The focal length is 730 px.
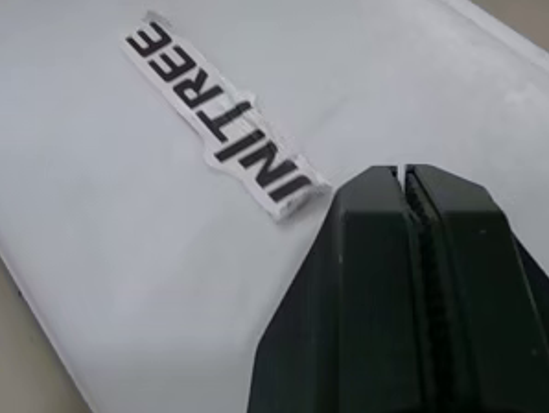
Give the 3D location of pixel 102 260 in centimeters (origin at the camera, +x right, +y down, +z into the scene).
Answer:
(-2.7, 0.8, 11.9)

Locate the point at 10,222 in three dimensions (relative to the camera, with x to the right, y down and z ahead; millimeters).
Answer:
(-45, 2, 131)

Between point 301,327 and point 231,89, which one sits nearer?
point 301,327

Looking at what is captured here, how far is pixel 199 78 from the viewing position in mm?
126

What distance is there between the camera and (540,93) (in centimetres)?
10.4

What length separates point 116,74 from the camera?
0.439 feet

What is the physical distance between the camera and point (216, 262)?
11.1 cm

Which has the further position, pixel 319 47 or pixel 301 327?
pixel 319 47

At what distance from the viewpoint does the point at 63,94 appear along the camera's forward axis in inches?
5.39

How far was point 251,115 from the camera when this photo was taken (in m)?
0.119

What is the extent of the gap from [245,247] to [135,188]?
0.079ft

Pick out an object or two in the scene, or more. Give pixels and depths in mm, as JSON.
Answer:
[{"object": "lettering", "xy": [218, 117], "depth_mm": 121}]

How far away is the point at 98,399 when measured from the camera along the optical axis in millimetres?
112

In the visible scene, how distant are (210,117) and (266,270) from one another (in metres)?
0.029

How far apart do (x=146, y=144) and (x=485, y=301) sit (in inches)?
2.94

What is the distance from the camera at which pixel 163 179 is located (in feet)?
0.395

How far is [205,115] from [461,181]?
5.3cm
